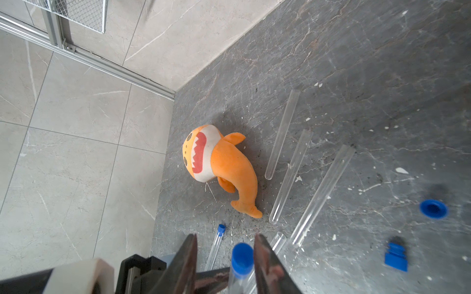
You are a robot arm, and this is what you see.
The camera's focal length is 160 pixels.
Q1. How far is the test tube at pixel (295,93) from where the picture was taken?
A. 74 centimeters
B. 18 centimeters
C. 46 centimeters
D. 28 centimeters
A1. D

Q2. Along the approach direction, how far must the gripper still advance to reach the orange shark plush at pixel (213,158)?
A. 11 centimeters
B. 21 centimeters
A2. B

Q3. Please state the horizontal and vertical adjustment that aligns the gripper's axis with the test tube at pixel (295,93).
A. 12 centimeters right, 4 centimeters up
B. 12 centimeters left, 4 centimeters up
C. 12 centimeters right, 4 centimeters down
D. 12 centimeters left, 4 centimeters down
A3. A

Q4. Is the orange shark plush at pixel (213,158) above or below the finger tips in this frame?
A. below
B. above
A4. B

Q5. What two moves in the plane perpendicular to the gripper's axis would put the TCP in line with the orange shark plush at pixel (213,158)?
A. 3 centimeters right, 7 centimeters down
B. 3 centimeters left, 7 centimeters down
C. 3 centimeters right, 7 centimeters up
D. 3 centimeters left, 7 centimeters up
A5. B

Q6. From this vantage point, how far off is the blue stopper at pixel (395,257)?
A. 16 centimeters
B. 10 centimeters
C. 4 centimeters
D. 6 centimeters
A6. A

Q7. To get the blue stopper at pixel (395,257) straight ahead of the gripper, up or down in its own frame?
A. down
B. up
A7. A

